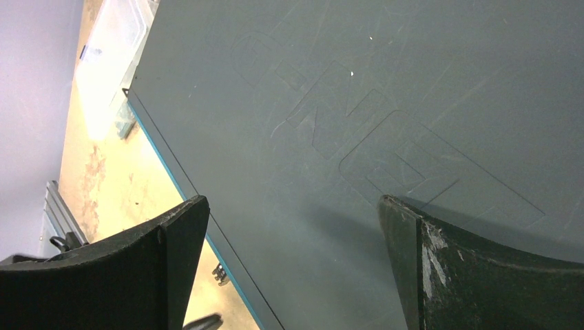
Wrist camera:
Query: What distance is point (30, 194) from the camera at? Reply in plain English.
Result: The camera sees point (30, 194) at a depth of 674 mm.
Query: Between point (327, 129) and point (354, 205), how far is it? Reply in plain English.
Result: distance from point (354, 205) to point (327, 129) is roughly 48 mm
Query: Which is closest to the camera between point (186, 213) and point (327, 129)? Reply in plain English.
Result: Of point (327, 129) and point (186, 213), the one nearer the lens is point (186, 213).
